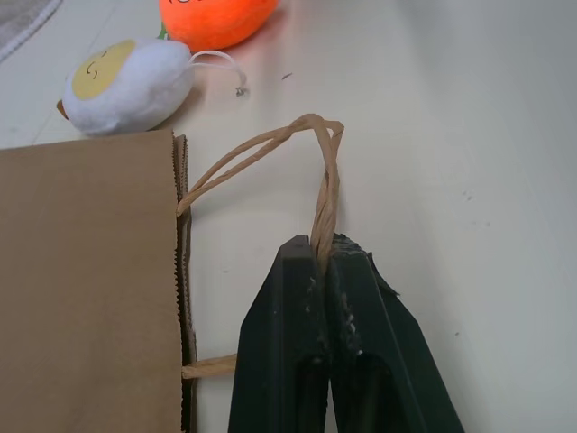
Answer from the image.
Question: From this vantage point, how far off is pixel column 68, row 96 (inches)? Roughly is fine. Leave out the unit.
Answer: 8

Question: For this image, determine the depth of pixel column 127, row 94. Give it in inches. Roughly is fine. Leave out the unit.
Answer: 7

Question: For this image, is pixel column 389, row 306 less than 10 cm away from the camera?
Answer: yes

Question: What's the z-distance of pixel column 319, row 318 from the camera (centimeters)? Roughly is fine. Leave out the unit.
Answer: 6

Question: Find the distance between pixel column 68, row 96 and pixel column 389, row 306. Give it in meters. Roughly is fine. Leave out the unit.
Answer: 0.21

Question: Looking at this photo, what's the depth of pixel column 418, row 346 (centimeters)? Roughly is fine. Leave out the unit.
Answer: 6

